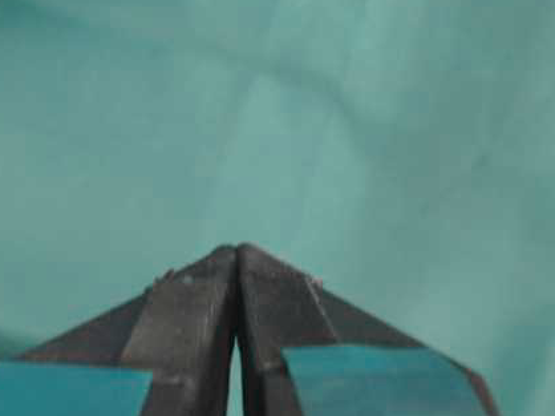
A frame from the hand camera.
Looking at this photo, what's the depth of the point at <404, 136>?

roughly 46.1 centimeters

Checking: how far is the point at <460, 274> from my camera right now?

roughly 13.9 centimeters

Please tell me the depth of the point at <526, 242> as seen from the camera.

roughly 48.4 centimeters

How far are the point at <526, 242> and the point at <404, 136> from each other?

roughly 9.5 centimeters

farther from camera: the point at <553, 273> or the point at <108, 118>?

the point at <553, 273>

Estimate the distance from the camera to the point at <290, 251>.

roughly 45.4 centimeters

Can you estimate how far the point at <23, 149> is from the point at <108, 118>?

roughly 4.5 centimeters

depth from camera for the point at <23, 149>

roughly 41.8 centimeters

